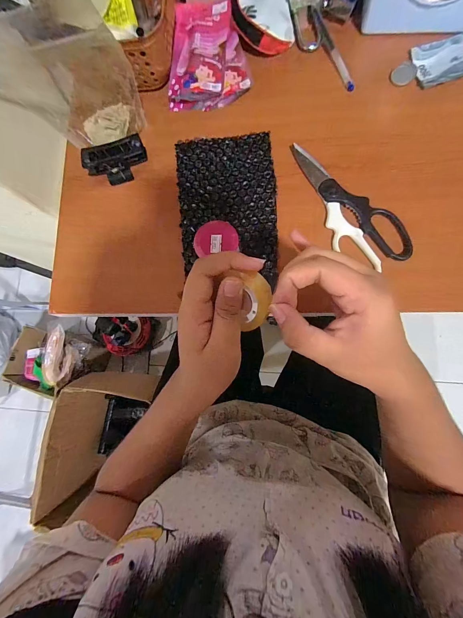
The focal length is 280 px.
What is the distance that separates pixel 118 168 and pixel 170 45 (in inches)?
6.85

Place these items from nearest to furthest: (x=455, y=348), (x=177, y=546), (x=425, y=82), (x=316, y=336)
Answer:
(x=316, y=336) → (x=177, y=546) → (x=425, y=82) → (x=455, y=348)

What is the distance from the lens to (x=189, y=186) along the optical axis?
1.221 ft

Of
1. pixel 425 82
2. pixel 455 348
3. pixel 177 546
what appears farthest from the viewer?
pixel 455 348

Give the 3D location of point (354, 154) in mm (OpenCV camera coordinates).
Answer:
(162, -203, 367)

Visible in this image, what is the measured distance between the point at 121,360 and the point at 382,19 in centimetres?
107.4

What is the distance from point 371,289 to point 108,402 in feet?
3.193

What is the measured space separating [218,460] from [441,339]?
1.020 meters

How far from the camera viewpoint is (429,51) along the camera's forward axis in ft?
1.177

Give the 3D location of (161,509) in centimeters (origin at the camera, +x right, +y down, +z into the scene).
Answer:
(-5.9, 17.0, 23.7)

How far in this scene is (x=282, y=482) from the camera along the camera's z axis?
27.5 cm

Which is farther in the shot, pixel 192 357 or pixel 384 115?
pixel 384 115

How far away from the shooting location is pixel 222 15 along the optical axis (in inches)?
14.65

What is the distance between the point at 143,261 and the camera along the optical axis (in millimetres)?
383

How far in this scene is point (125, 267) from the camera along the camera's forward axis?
1.255 ft

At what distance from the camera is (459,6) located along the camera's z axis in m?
0.334

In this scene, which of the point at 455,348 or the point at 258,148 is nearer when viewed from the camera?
the point at 258,148

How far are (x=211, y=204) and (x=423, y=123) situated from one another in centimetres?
29.1

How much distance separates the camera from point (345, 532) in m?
0.228

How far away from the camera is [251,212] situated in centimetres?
36.1

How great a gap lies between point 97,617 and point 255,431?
0.910 ft

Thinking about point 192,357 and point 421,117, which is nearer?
point 192,357

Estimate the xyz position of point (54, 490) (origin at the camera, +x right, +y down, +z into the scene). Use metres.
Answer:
(-0.480, 0.492, 0.756)
